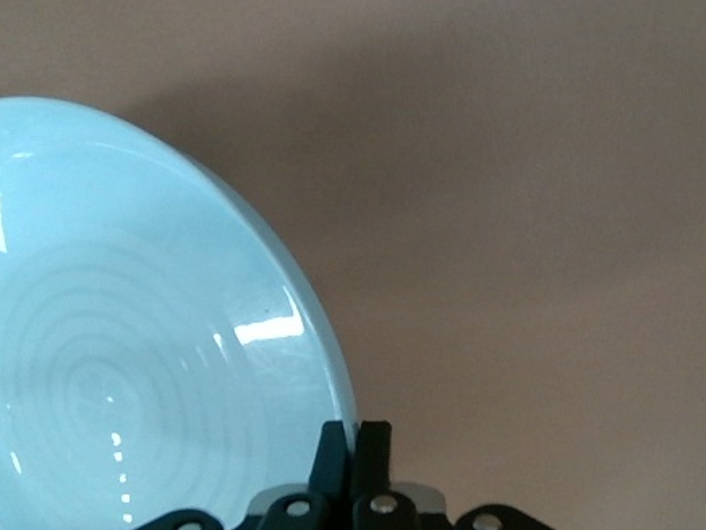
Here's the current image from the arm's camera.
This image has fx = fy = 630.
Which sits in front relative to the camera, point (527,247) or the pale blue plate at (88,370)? Going with the pale blue plate at (88,370).
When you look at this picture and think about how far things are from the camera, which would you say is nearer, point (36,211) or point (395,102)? Point (36,211) is closer.
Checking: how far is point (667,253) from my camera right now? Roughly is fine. 35 cm from the camera.
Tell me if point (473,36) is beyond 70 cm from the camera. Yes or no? No.
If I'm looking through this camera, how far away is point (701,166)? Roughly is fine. That's 33 cm.
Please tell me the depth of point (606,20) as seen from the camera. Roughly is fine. Close to 31 cm.
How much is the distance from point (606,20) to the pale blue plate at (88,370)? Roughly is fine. 28 cm
